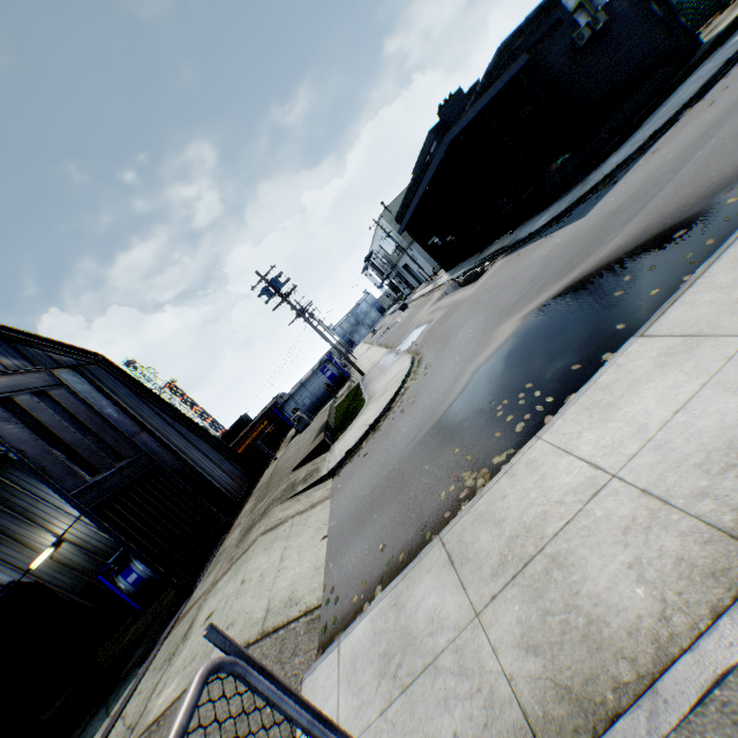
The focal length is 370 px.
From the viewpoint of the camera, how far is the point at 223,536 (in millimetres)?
15781

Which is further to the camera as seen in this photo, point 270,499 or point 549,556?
point 270,499

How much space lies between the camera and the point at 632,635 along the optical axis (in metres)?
2.45

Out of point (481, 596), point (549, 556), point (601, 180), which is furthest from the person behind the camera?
point (601, 180)

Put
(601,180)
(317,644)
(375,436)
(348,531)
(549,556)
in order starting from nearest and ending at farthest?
(549,556)
(317,644)
(348,531)
(375,436)
(601,180)

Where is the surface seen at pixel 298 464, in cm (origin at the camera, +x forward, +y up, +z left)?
(1548, -399, 298)

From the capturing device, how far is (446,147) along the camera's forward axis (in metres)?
18.0

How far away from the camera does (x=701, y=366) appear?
3668mm

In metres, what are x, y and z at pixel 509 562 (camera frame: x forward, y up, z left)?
(3.71, -1.94, -1.41)

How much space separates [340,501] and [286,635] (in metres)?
3.88

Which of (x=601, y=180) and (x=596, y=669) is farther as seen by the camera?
(x=601, y=180)

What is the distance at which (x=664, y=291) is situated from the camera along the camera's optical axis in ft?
18.0

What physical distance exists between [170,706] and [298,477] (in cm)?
792

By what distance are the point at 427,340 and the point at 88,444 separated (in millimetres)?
14682

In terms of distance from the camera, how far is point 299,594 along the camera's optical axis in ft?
23.3

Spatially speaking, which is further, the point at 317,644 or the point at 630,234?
the point at 630,234

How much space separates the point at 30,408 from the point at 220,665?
16435 mm

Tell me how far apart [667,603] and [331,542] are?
22.5ft

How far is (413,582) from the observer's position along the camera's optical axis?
4.63 m

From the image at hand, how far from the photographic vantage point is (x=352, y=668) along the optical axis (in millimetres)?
4332

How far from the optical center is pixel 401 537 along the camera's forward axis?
239 inches

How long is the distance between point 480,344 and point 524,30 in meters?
18.0

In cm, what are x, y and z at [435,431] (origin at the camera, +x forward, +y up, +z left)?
(836, -142, -150)
